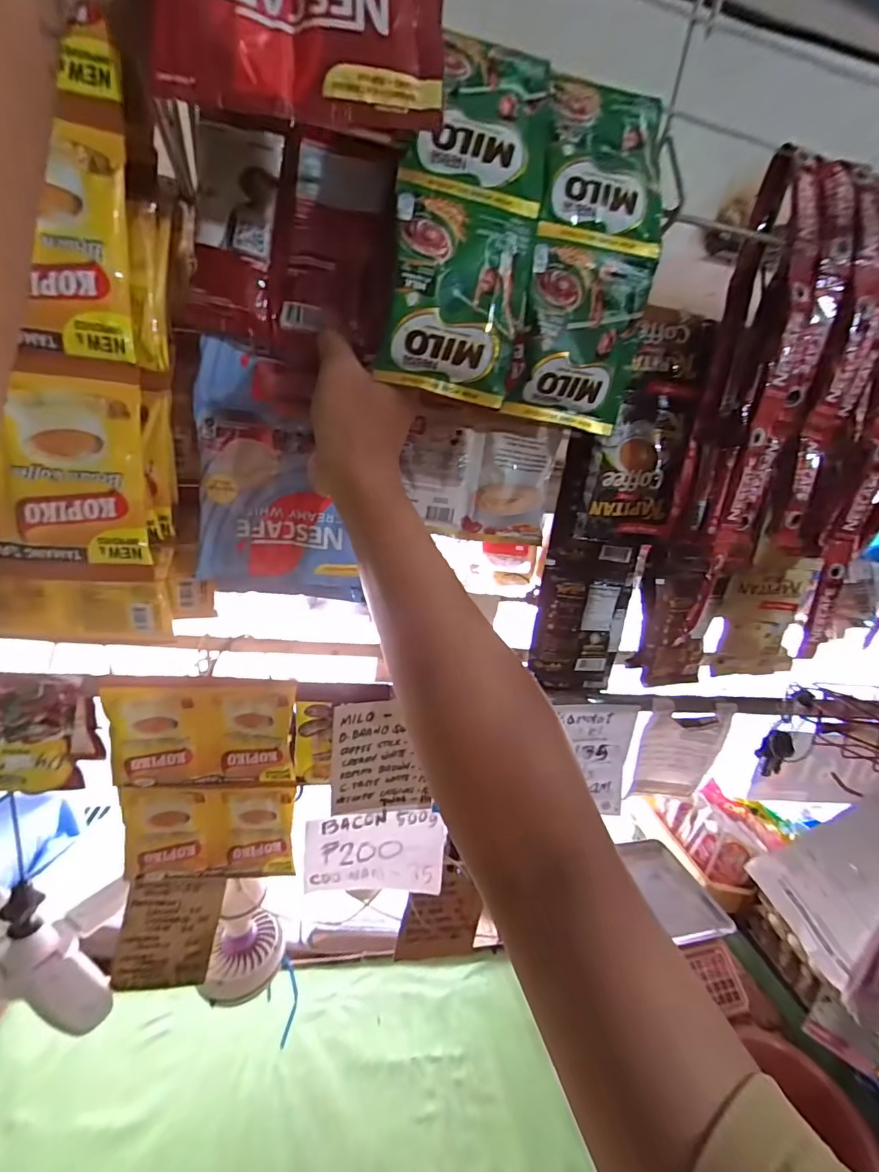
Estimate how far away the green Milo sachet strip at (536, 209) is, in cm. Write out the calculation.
Endpoints: (544, 60), (458, 402)
Physical size ≈ 21.8 cm
Size in pixels = √((544 − 458)² + (402 − 60)²) = 353 px
Focal length ≈ 480 px
Distance from the camera = focal length × physical size / size in pixels = 480 × 21.8 / 353 = 29.6 cm
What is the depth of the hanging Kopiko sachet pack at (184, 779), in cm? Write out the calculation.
Endpoints: (197, 679), (197, 877)
Physical size ≈ 19.2 cm
Size in pixels = 877 − 679 = 198 px
Distance from the camera = focal length × physical size / size in pixels = 480 × 19.2 / 198 = 46.5 cm
